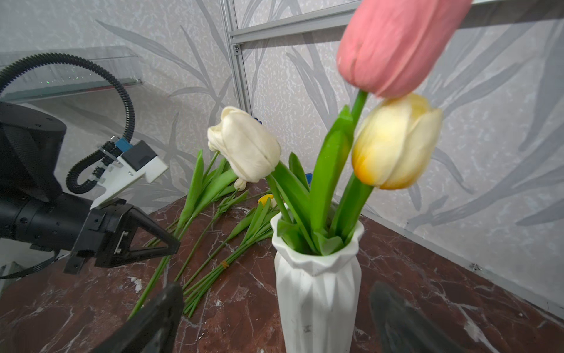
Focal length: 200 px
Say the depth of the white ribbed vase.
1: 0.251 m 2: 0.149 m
2: 0.149 m
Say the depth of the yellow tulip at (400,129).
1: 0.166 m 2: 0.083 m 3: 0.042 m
2: 0.083 m
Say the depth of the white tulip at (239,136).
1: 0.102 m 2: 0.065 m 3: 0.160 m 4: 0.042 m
1: 0.102 m
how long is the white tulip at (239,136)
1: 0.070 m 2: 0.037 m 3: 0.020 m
2: 0.037 m
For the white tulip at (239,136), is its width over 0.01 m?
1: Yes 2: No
1: Yes
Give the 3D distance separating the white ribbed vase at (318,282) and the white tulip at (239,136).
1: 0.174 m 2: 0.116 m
2: 0.116 m
